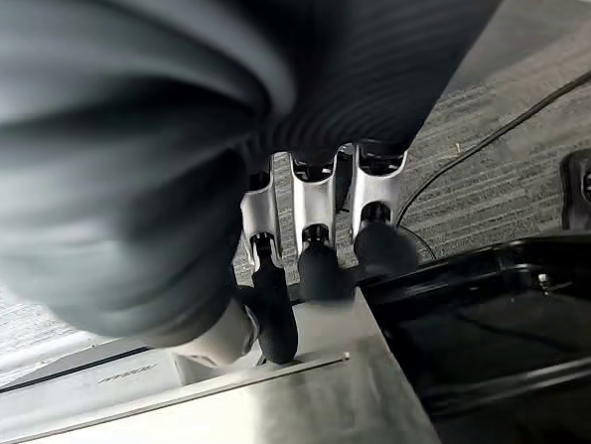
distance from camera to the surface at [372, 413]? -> approx. 9.4 cm
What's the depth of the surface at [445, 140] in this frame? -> approx. 62.7 cm
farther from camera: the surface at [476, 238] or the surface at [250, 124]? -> the surface at [476, 238]
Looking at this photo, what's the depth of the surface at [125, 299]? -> approx. 7.0 cm
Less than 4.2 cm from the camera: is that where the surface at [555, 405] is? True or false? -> false
